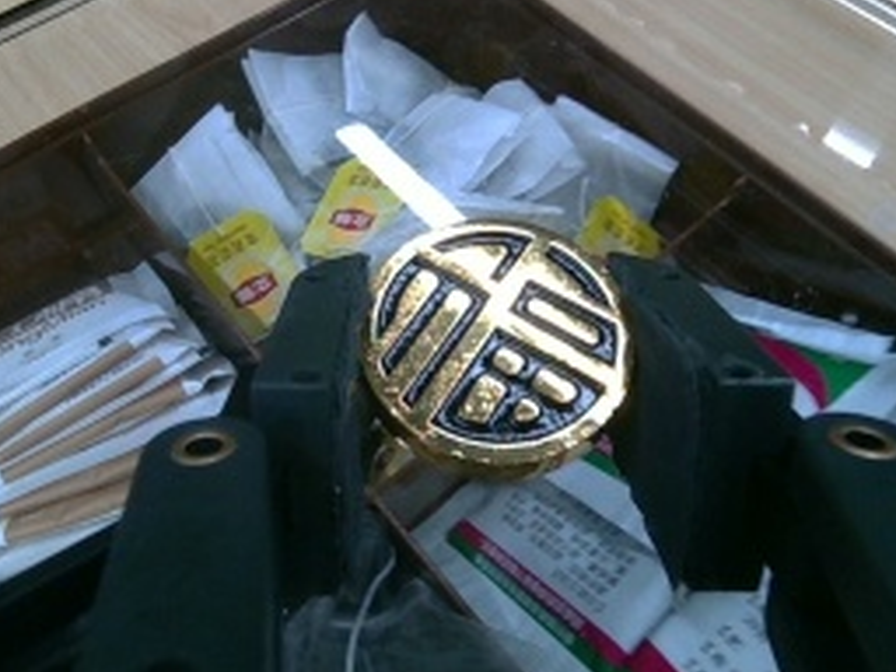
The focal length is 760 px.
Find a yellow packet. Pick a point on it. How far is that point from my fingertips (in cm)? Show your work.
Where the fingertips would meet: at (479, 303), depth ≈ 11.2 cm
Yellow packet: at (362, 204), depth ≈ 20.4 cm
Forward = object depth − fingertip depth = 20.4 − 11.2 = 9.2 cm
Right of the fingertips ≈ -2.4 cm
Down from the fingertips ≈ -2.1 cm
Straight-line distance = √(forward² + right² + down²) = √(9.2² + (-2.4)² + (-2.1)²) = 9.7 cm
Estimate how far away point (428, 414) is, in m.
0.081
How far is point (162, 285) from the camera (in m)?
0.209
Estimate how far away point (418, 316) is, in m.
0.088
